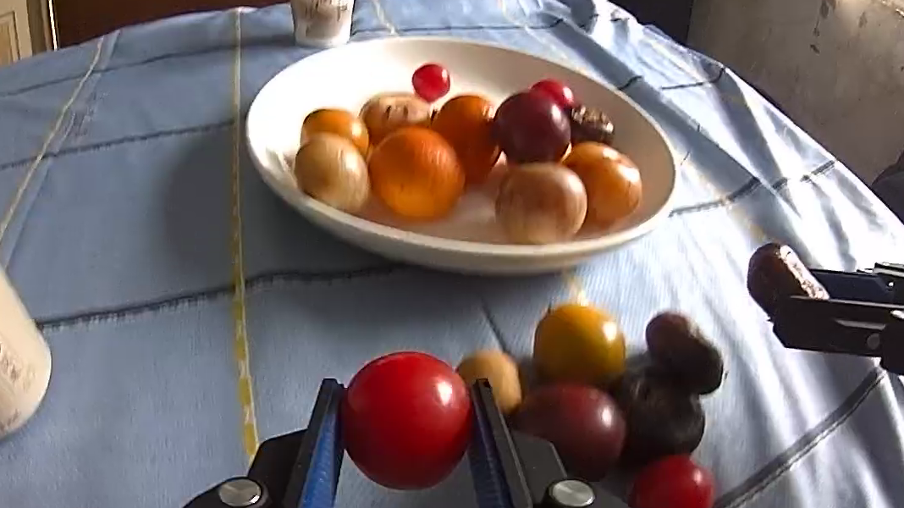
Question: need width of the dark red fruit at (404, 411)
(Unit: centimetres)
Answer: 2.7 centimetres

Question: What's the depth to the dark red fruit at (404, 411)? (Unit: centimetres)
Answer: 10.3 centimetres

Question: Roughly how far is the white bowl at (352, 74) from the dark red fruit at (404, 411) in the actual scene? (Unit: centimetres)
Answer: 30.4 centimetres

